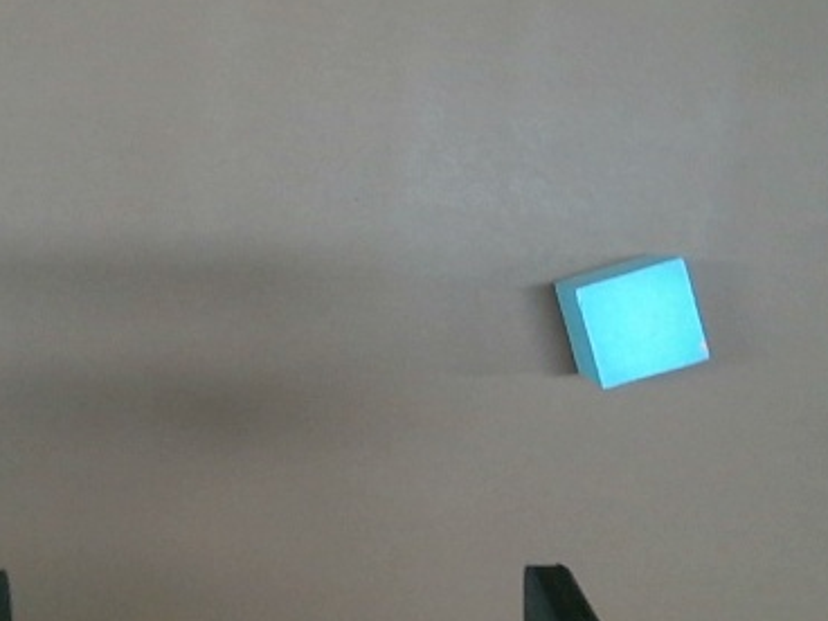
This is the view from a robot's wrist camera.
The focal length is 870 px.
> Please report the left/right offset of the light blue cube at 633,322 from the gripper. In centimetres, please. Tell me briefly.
Just about 18.3 cm right.
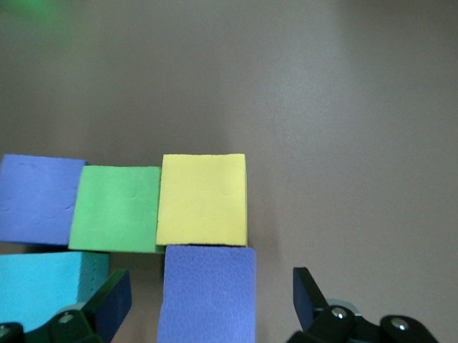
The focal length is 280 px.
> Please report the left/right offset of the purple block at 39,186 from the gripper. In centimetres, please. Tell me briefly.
Just about 12.2 cm left.
